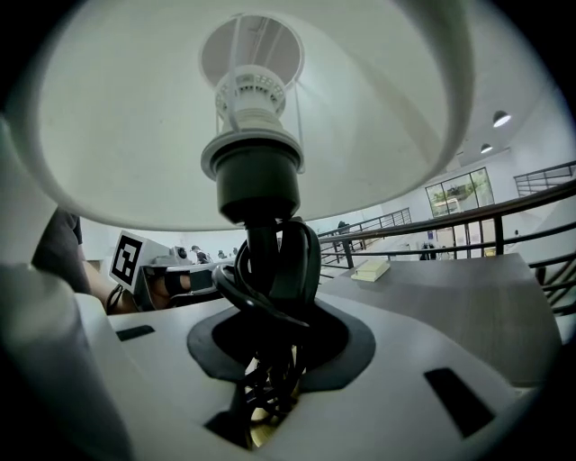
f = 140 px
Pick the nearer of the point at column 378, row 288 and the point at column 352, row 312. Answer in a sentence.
Comparing the point at column 378, row 288 with the point at column 352, row 312, the nearer to the camera is the point at column 352, row 312.
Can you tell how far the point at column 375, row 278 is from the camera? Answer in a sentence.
In this image, the depth of the point at column 375, row 278 is roughly 76.9cm.
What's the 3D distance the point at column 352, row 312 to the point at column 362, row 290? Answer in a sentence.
Going straight from the point at column 352, row 312 to the point at column 362, row 290 covers 23.0cm.
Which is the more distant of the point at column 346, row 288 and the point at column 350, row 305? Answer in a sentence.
Given the point at column 346, row 288 and the point at column 350, row 305, the farther one from the lens is the point at column 346, row 288.
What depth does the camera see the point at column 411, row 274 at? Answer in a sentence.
In camera coordinates, the point at column 411, row 274 has a depth of 66.3cm.
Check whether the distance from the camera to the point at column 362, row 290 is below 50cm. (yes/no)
no
